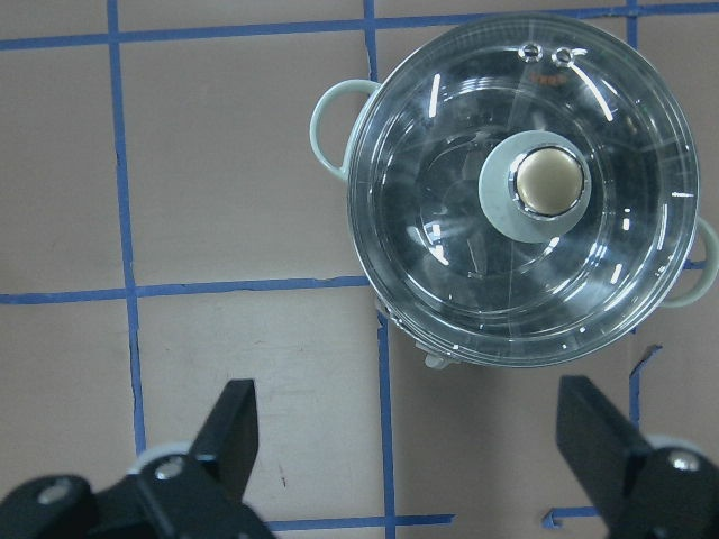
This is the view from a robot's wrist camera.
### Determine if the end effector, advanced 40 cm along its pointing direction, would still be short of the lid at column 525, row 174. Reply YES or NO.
NO

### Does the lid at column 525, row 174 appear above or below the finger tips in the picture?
above

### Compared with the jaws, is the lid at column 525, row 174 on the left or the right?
right

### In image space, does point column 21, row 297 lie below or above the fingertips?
above

